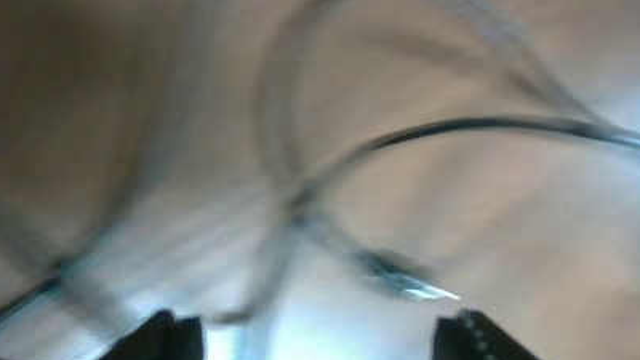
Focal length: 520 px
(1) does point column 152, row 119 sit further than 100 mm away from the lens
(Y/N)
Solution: Y
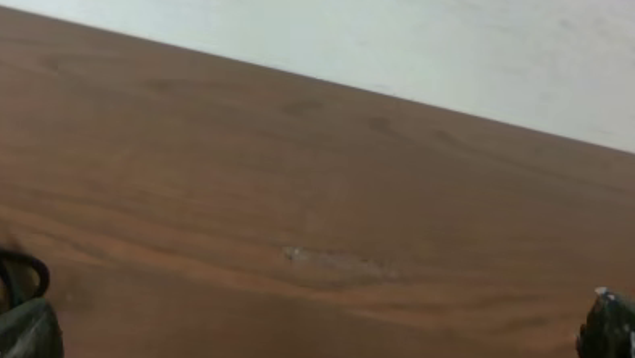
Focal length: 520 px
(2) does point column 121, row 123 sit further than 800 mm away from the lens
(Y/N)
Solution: N
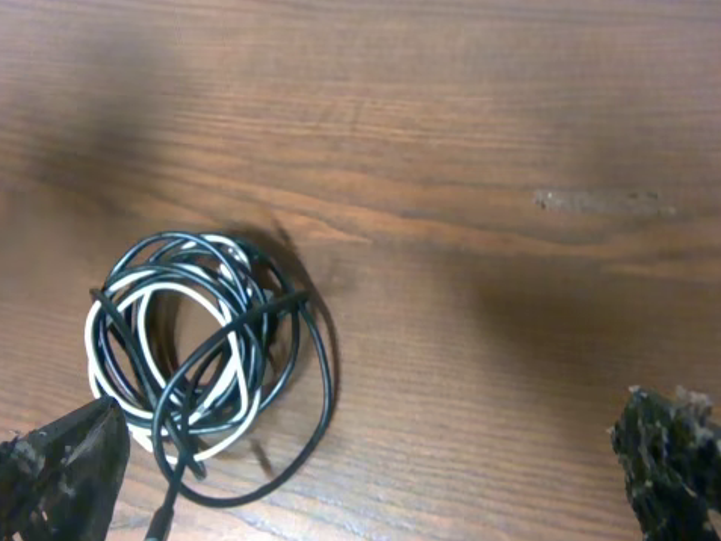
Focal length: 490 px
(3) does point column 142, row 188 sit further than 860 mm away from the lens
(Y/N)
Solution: N
